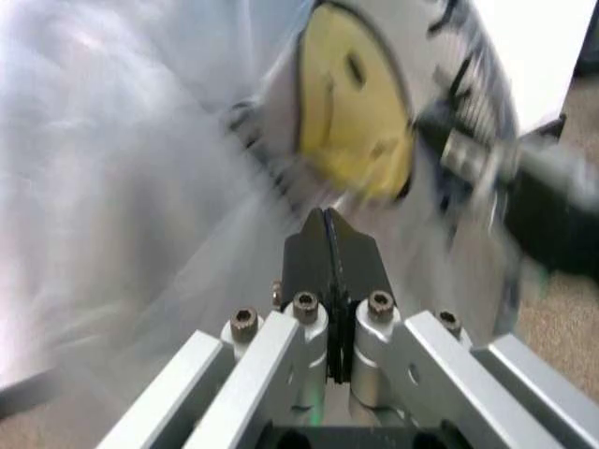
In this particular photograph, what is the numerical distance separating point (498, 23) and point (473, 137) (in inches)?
17.85

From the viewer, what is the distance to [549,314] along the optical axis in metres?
0.468

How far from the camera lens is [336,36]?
0.599ft

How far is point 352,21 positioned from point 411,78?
0.045 m

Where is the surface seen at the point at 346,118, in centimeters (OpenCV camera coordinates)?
(3.0, -5.3, 19.6)

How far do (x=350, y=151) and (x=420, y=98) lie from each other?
0.050 m

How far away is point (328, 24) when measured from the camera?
181 mm

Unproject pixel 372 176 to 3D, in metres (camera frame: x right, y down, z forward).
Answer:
(0.048, -0.026, 0.197)

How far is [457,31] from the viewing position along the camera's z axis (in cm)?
16.9

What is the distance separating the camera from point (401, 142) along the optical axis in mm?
196

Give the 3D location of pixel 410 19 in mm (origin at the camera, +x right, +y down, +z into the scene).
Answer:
(65, -93, 178)

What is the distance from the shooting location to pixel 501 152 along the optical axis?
0.515ft

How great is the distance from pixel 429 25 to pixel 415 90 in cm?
2.8

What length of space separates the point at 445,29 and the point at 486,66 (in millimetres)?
28

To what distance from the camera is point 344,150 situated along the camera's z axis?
201mm

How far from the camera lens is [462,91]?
6.89 inches

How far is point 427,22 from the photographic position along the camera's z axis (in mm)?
175

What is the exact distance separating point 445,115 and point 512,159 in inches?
1.76
